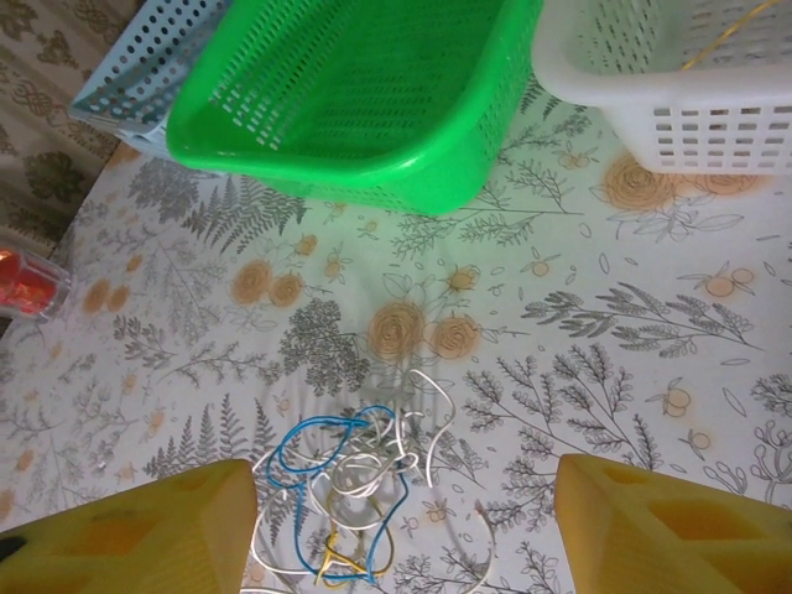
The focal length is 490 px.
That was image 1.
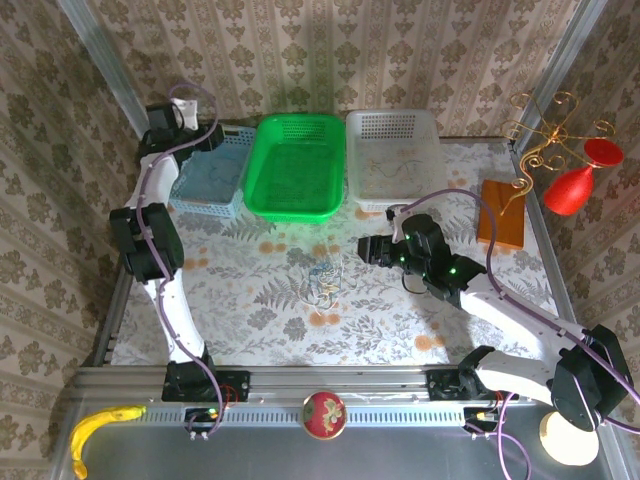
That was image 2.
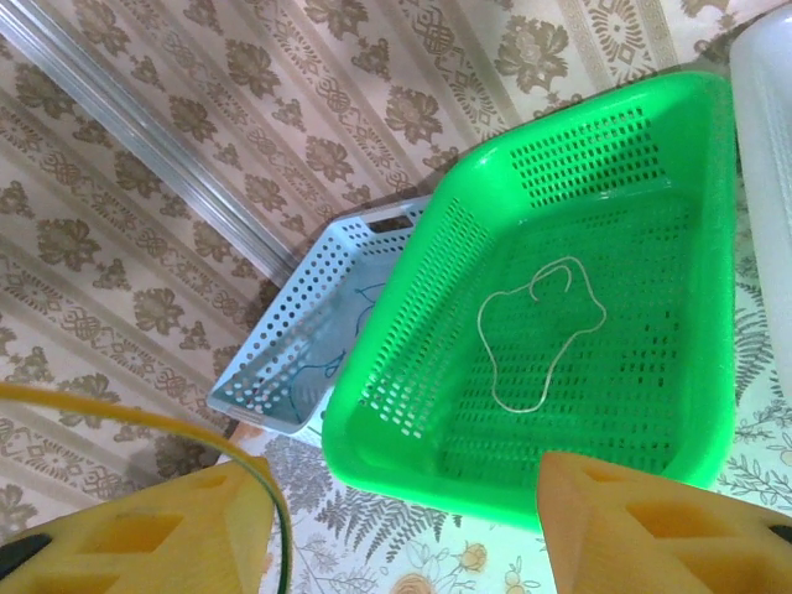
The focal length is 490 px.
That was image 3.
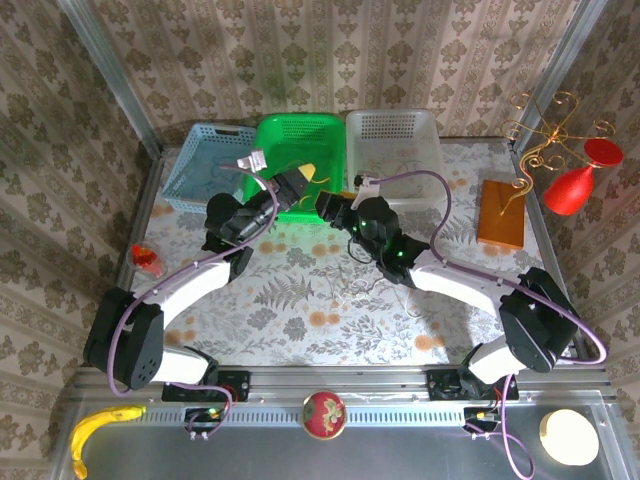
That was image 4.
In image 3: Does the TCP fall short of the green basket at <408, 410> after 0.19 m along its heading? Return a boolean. true
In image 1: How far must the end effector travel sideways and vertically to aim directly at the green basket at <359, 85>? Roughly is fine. left by 0.03 m and up by 0.06 m
